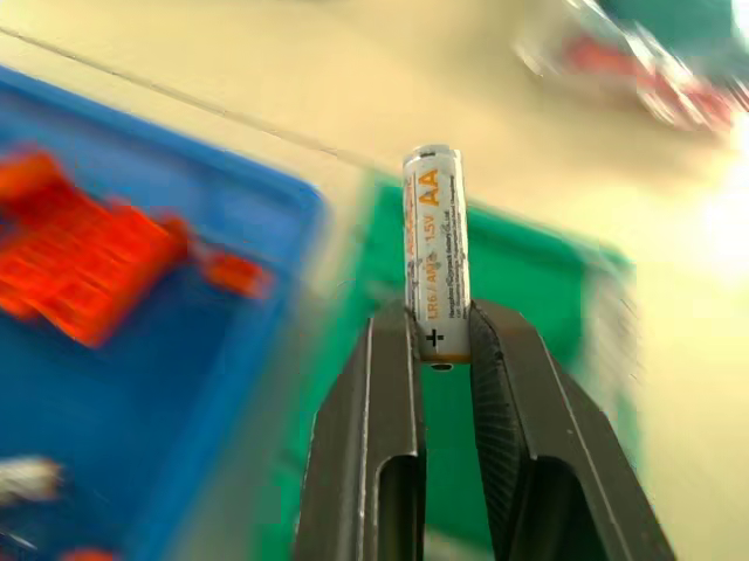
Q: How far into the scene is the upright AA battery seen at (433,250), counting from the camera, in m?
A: 0.098
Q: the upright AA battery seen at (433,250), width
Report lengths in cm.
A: 1.3
